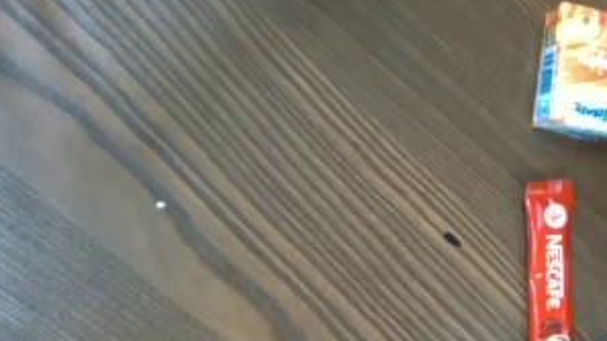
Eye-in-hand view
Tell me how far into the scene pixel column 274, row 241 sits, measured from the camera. about 0.384 meters
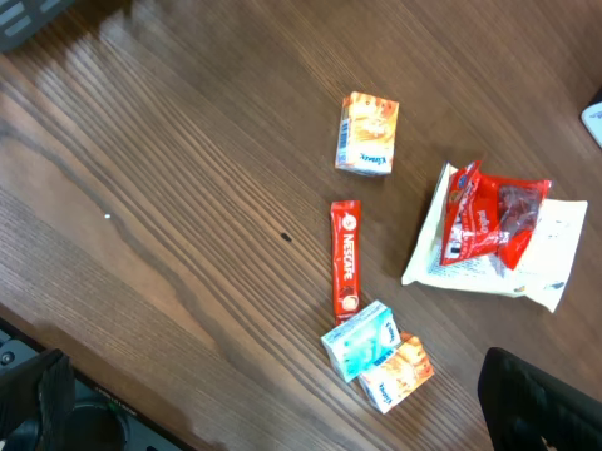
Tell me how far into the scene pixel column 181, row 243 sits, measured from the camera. about 0.372 meters
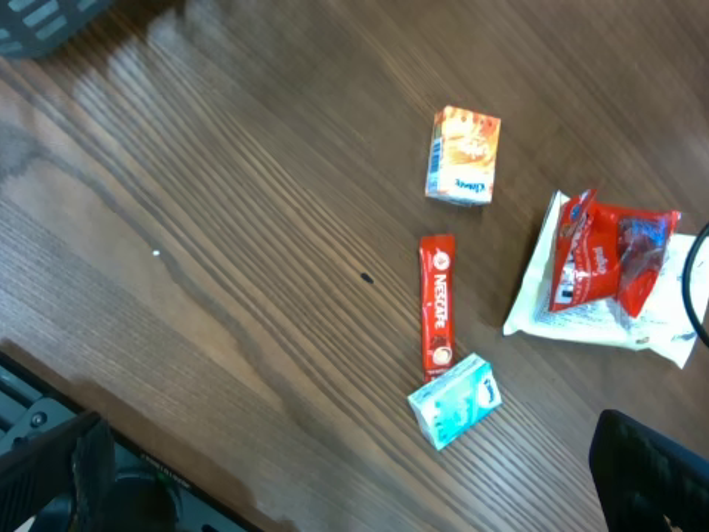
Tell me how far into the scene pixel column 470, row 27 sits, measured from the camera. about 0.426 meters
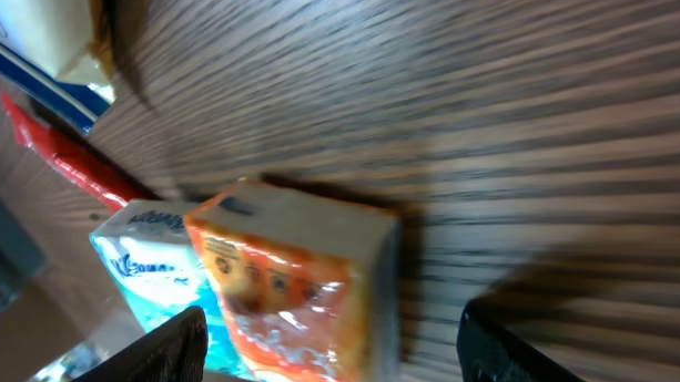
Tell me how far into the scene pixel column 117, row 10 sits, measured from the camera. about 0.105 meters
